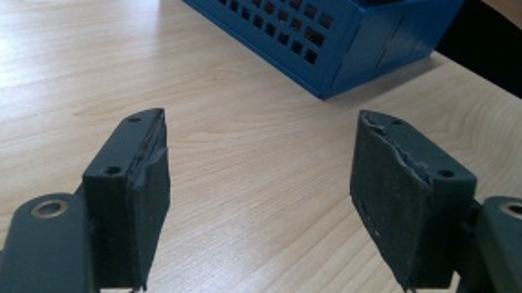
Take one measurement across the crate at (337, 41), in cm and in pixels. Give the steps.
Actual size ≈ 30.4 cm
Opposite edges: (200, 12), (456, 12)
Size in the image = 456 - 200 = 256 px
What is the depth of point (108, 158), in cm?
8.2
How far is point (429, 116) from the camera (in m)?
0.397
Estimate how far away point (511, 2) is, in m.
0.261
